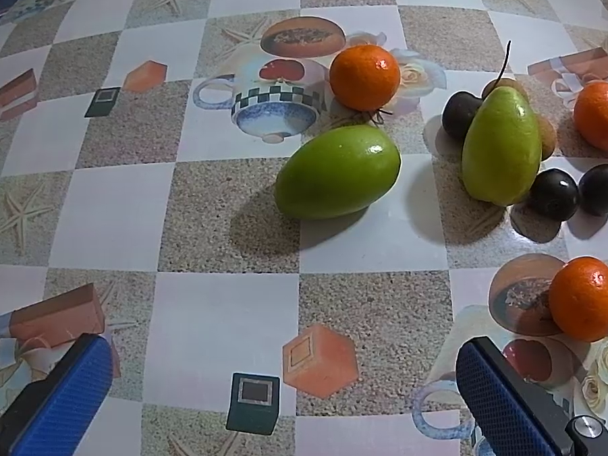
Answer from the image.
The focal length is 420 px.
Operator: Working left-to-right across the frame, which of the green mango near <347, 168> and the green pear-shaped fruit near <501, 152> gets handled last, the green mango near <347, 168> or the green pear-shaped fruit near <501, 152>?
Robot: the green pear-shaped fruit
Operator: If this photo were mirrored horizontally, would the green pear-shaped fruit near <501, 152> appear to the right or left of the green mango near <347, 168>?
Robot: left
